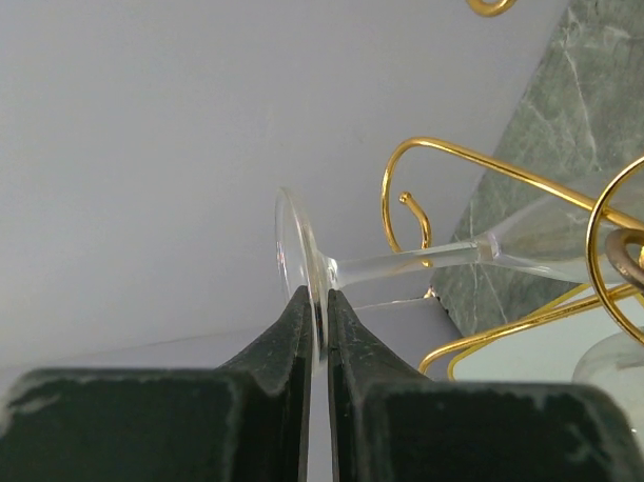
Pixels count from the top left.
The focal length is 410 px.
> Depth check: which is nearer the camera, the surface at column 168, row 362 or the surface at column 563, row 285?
In the depth comparison of the surface at column 168, row 362 and the surface at column 563, row 285, the closer one is the surface at column 563, row 285.
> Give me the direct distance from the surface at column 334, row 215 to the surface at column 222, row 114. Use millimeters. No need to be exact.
The estimated distance from the surface at column 222, row 114 to the surface at column 334, row 215 is 205 millimetres.
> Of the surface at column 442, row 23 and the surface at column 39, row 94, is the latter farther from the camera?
No
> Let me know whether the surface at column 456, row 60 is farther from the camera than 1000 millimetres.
No
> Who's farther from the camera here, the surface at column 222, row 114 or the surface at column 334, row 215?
Looking at the surface at column 222, row 114 and the surface at column 334, row 215, the one further back is the surface at column 334, row 215.
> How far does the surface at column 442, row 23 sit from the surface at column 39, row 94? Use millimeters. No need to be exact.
The surface at column 39, row 94 and the surface at column 442, row 23 are 390 millimetres apart.
